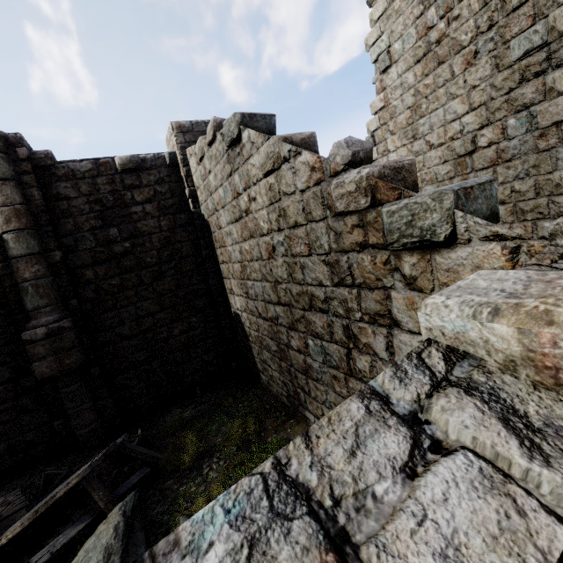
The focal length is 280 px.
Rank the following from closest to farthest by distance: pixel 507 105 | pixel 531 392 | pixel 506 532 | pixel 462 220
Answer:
1. pixel 506 532
2. pixel 531 392
3. pixel 462 220
4. pixel 507 105

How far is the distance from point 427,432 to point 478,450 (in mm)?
141

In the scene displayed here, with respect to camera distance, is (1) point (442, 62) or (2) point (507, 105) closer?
(2) point (507, 105)

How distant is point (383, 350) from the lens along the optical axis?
3539 millimetres

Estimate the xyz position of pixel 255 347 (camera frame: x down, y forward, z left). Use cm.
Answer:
(189, 799, 74)

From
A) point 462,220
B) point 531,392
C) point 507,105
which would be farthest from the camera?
point 507,105

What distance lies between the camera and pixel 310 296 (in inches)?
183

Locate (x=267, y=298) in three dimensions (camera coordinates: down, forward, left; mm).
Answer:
(375, 6152, 298)

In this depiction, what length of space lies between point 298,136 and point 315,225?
156 centimetres

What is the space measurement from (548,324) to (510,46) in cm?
692

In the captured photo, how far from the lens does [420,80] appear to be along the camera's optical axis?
6.97 m

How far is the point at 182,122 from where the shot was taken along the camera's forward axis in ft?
28.8

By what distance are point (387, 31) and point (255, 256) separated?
7.02 metres

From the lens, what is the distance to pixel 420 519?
74 centimetres

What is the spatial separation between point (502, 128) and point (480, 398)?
271 inches

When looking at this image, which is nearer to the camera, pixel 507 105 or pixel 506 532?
pixel 506 532

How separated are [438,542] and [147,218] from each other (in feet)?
31.2

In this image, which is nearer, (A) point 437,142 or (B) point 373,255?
(B) point 373,255

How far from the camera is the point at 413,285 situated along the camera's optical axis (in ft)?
9.50

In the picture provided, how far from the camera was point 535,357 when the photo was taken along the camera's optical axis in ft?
3.31

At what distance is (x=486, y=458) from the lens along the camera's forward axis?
0.84 metres

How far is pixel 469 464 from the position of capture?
836 mm

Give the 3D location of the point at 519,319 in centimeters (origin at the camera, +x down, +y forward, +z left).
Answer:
(14, 104, -88)
